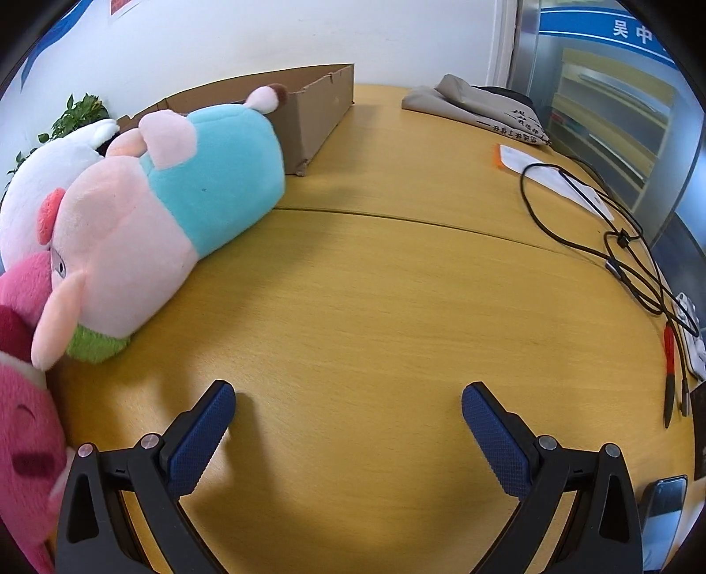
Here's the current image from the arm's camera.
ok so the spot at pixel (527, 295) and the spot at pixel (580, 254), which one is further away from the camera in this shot the spot at pixel (580, 254)
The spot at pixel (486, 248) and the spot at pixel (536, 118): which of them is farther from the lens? the spot at pixel (536, 118)
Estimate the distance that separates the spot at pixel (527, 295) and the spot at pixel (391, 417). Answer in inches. 4.6 in
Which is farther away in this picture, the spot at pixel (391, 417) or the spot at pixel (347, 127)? the spot at pixel (347, 127)
